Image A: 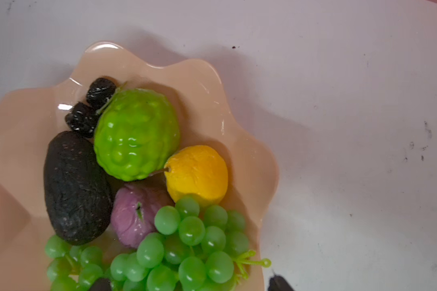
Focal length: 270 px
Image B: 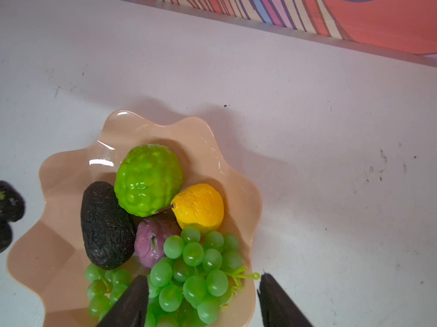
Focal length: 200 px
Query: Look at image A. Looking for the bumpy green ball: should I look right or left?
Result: left
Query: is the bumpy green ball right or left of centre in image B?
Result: left
